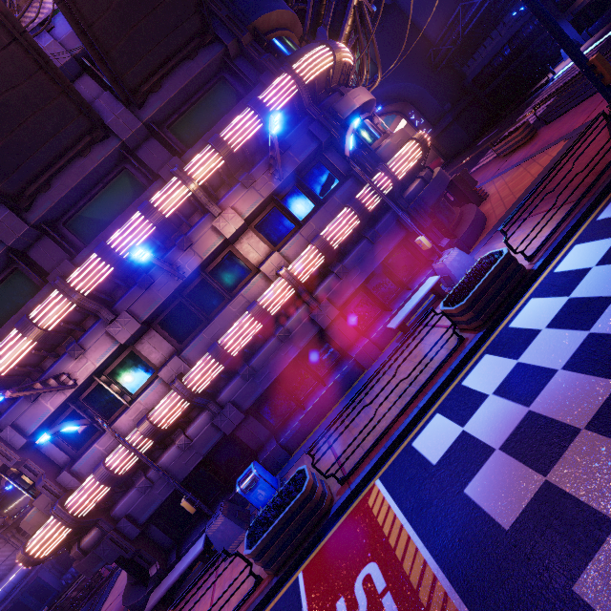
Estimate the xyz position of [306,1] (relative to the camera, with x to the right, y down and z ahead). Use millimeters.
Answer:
(76, -16096, 16172)

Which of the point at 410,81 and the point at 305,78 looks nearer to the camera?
the point at 305,78

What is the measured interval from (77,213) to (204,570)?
11.6m

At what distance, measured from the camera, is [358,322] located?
12.2 meters

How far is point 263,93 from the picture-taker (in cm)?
1033

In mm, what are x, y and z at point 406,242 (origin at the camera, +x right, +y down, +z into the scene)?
(4072, -2567, 12352)

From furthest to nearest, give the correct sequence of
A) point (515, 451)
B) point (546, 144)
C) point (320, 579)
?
point (546, 144)
point (320, 579)
point (515, 451)

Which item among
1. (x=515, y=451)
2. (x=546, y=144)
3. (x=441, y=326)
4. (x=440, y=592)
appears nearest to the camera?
(x=440, y=592)

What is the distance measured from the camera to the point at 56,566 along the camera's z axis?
2892 cm

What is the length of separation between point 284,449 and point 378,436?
4653 millimetres

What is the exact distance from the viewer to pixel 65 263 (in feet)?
32.8

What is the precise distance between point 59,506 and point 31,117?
11283 millimetres

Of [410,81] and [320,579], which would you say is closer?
[320,579]

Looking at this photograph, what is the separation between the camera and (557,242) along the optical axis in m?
7.97

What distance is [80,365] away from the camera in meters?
10.1

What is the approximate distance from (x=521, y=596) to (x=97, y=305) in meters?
11.7

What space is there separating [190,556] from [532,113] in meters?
33.1

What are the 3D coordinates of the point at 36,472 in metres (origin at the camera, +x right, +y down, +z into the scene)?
(-8.60, 5.33, 9.77)

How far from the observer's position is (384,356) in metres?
11.1

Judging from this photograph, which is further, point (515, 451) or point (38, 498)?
point (38, 498)

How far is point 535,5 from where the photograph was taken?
28.5ft

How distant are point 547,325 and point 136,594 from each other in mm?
15358

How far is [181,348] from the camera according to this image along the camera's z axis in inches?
437
